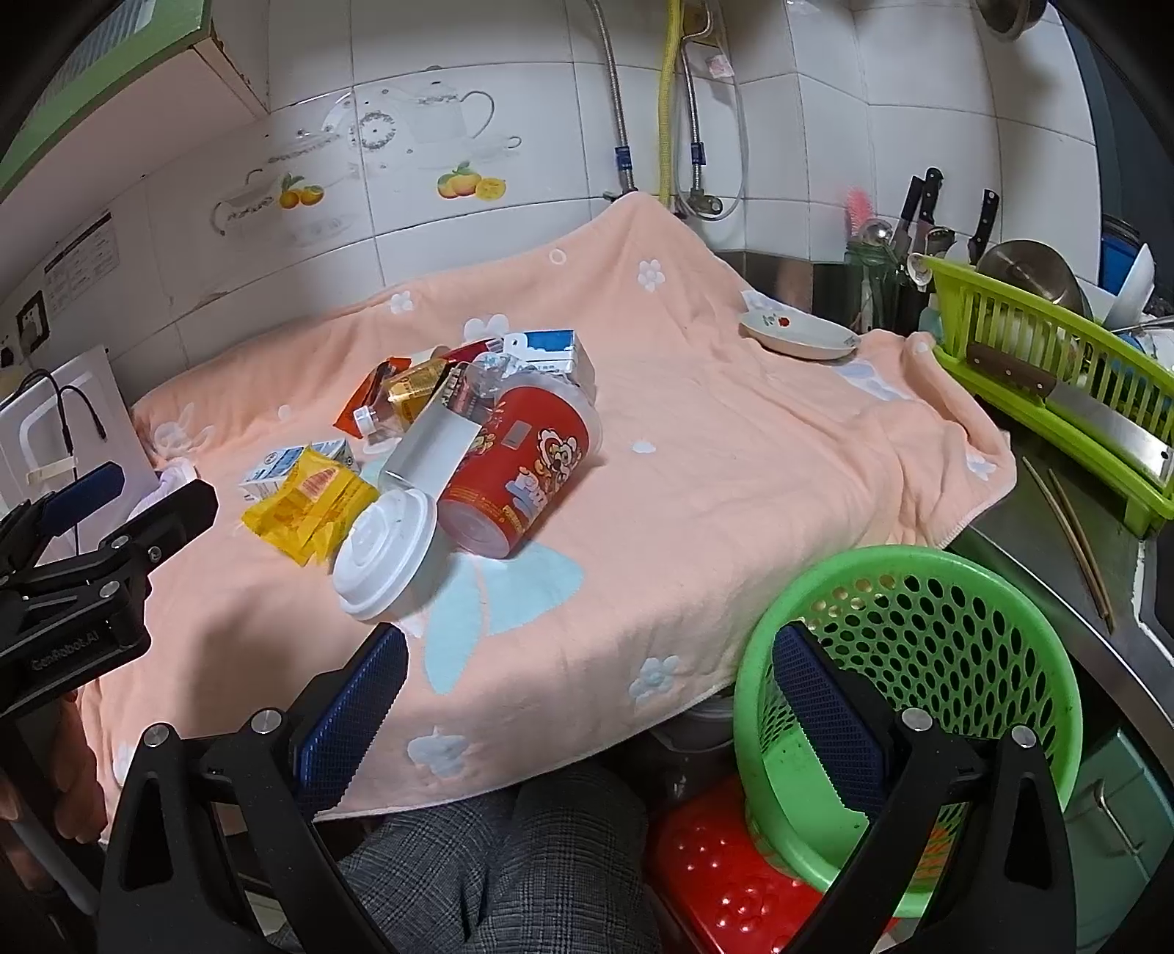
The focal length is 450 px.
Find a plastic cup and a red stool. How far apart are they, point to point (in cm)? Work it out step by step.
Plastic cup: at (544, 428), depth ≈ 29.4 cm
Red stool: at (715, 849), depth ≈ 33.3 cm
Gap in the image plane ≈ 42.2 cm
Depth gap = 33.3 - 29.4 = 3.9 cm
Total distance = √(gap in the image plane² + depth gap²) = √(42.2² + 3.9²) = 42.4 cm
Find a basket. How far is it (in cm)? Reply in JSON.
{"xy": [939, 630], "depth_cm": 28.4}
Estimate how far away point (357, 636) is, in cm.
24.2
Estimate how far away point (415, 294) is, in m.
0.546
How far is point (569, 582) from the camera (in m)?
0.270
